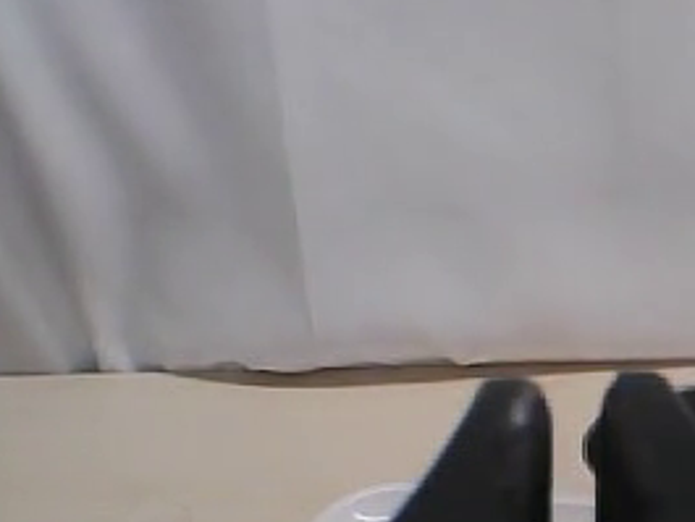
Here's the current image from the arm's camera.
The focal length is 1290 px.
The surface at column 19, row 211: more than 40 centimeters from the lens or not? Yes
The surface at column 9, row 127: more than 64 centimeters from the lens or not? Yes
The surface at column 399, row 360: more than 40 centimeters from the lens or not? Yes
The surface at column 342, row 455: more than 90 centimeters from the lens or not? No
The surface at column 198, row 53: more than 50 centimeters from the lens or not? Yes
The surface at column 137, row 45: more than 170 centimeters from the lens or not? No
